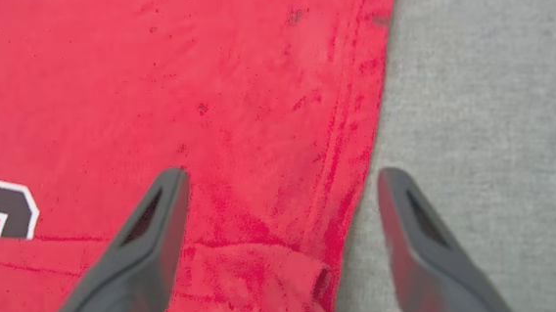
Report the depth value at the spot at pixel (410,58). Tell me briefly.
It's about 0.199 meters away.
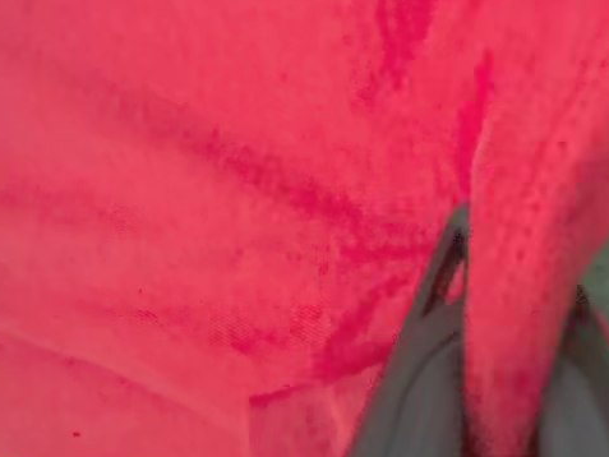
Report the depth value at the spot at pixel (202,226). Tell me briefly.
It's about 0.135 meters away.
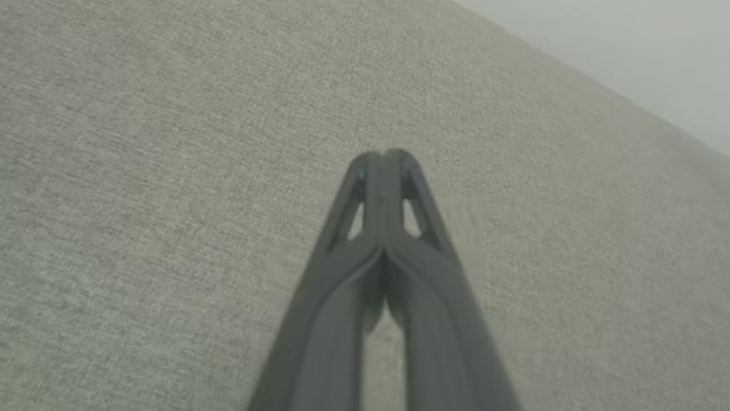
Report the depth value at the spot at pixel (340,314). Tell me briefly.
It's about 0.073 meters away.
